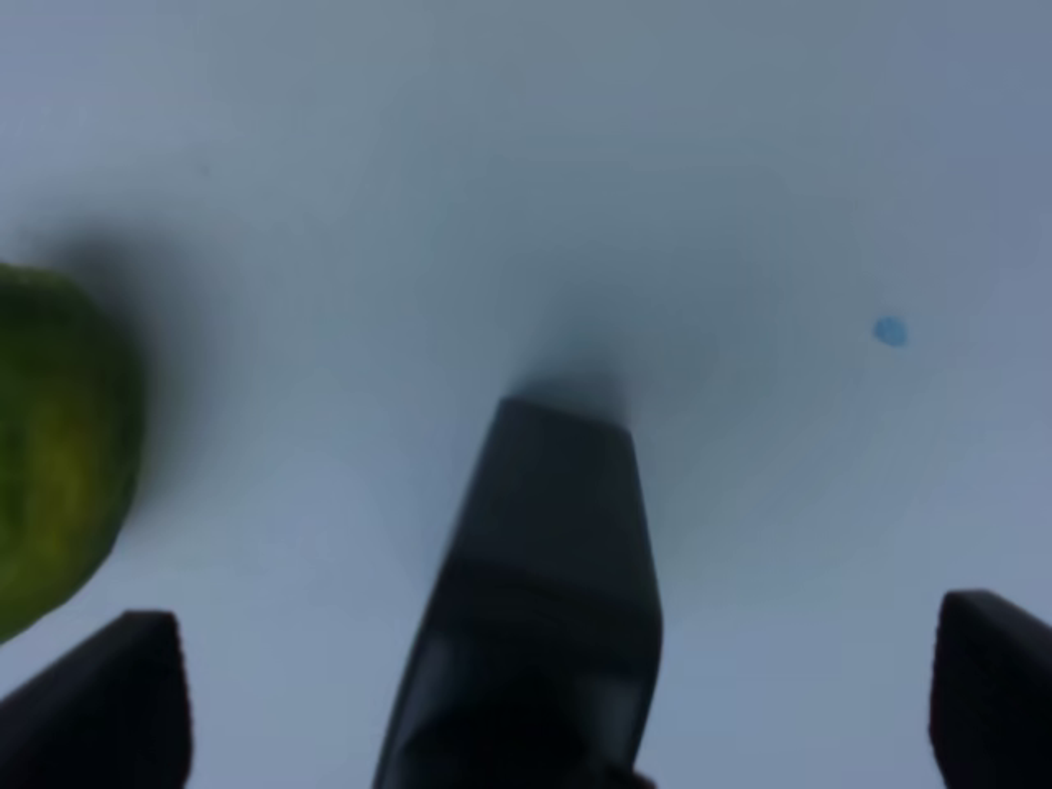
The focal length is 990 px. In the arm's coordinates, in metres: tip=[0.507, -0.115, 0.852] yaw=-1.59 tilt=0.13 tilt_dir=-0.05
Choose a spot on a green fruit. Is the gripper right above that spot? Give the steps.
Green fruit: at (71, 373)
Spot straight below the gripper: (553, 563)
Error right in the image ≈ -0.096 m
Error up in the image ≈ 0.015 m
Image right, in the arm's axes = (cos(yaw), sin(yaw)) = (cos(-1.59), sin(-1.59)) = (-0.019, -1.000)
Image up, in the arm's axes = (-sin(yaw), cos(yaw)) = (1.000, -0.019)
Move = error right × image right + error up × image up = -0.096 × (-0.019, -1.000) + 0.015 × (1.000, -0.019) = (0.017, 0.096) m
Goal = tip + move = (0.507, -0.115) + (0.017, 0.096) = (0.524, -0.019) m
Distance to move = √(0.017² + 0.096²) = 0.097 m
Lined up (within 0.02 m)? 0.097 ≥ 0.02, so no
